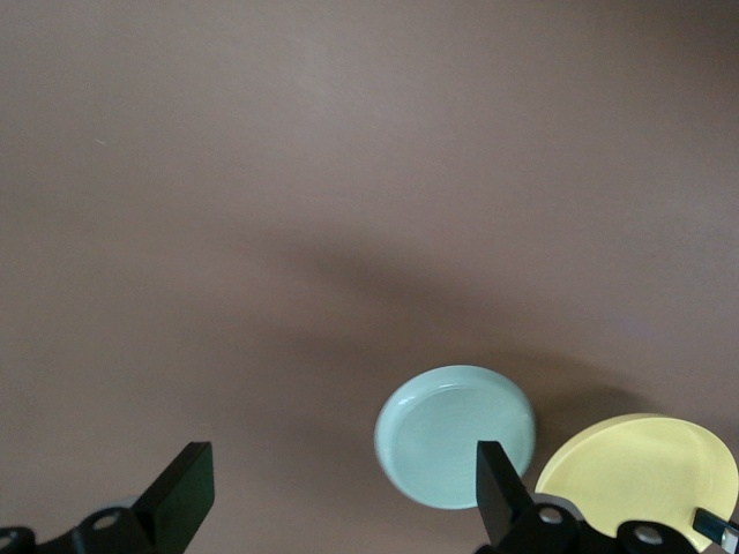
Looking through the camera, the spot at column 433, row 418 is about 48.4 centimeters away.
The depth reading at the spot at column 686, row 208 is 44.6 centimeters.
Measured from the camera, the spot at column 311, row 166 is 43.3 centimeters away.
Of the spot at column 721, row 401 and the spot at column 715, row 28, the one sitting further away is the spot at column 721, row 401.
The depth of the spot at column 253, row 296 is 46.4 centimeters.
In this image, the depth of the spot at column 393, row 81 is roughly 41.4 centimeters.
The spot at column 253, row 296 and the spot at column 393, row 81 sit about 25.1 centimeters from each other.
